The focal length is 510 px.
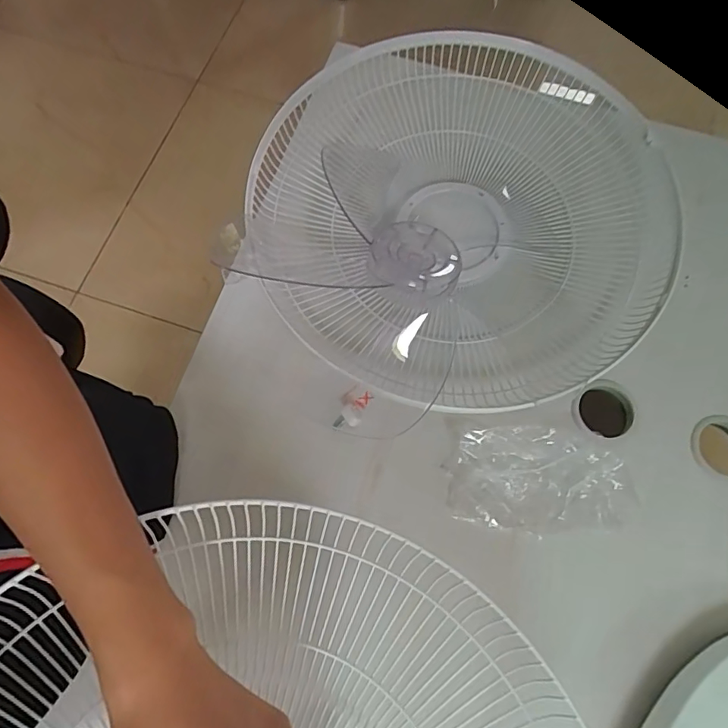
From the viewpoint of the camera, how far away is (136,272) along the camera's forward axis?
1.657m

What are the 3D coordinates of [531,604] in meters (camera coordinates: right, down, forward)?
(0.158, 0.226, 0.478)

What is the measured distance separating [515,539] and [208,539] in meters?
0.297

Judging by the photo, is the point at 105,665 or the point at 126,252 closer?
the point at 105,665

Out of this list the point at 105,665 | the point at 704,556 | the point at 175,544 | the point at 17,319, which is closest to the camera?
the point at 105,665

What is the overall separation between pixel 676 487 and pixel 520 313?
0.236 m

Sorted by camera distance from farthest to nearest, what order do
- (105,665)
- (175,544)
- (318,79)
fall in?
(318,79) → (175,544) → (105,665)

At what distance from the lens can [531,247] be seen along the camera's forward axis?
0.594 metres

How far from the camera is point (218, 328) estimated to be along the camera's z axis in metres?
0.539

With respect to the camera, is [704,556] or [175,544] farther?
[704,556]

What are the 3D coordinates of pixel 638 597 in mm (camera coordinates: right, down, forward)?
(261, 222, 483)

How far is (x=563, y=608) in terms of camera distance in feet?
1.571

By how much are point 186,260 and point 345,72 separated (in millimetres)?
1150

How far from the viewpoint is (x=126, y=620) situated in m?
0.258

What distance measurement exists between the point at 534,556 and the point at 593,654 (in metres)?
0.096

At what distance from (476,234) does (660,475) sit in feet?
1.059

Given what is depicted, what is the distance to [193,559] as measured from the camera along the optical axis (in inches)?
13.54

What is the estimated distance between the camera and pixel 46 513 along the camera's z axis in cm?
27.3

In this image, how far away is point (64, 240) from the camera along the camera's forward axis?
5.566 feet

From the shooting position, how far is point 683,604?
1.570ft

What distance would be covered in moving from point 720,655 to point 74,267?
73.66 inches

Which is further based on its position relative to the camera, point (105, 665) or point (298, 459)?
point (298, 459)

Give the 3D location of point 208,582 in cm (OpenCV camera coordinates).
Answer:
(-10.7, 14.9, 34.7)
